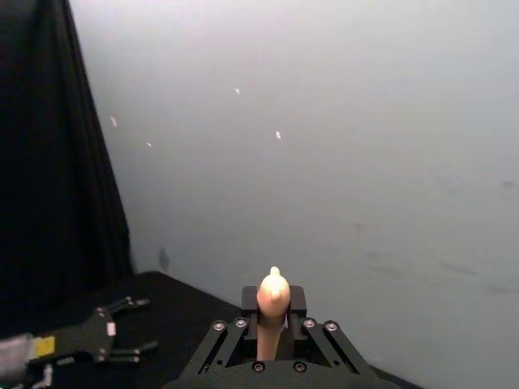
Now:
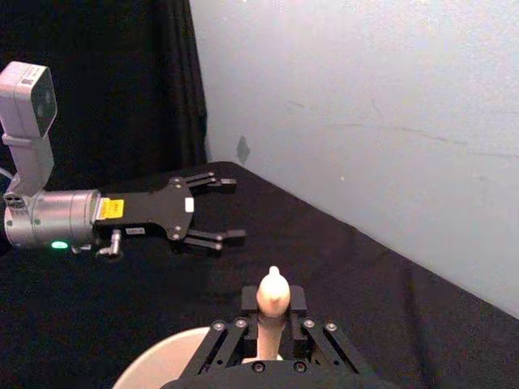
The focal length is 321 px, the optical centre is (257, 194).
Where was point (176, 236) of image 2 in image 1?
[101, 358]
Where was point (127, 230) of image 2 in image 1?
[58, 362]
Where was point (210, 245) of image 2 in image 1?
[130, 360]
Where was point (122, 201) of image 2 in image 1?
[52, 338]
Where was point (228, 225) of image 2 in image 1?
[152, 334]
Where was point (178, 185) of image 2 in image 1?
[101, 314]
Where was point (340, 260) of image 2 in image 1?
hidden
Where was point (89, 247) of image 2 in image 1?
[21, 386]
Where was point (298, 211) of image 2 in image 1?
[212, 309]
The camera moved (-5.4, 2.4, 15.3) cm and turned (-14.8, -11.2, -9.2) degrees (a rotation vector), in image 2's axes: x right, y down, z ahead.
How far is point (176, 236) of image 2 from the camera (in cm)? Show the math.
Same point in image 1: (101, 358)
Lens distortion: small
Corrected for the turn = (101, 358) rotated by (14.8, 11.2, 9.2) degrees = (167, 238)
Disparity in x = 167 − 176 = -9 px, too small to triangulate
Depth ≈ 30.7 cm
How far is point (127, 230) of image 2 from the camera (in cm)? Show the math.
Same point in image 1: (58, 362)
Lens distortion: small
Corrected for the turn = (58, 362) rotated by (14.8, 11.2, 9.2) degrees = (134, 234)
Disparity in x = 134 − 127 = 7 px, too small to triangulate
Depth ≈ 32.0 cm
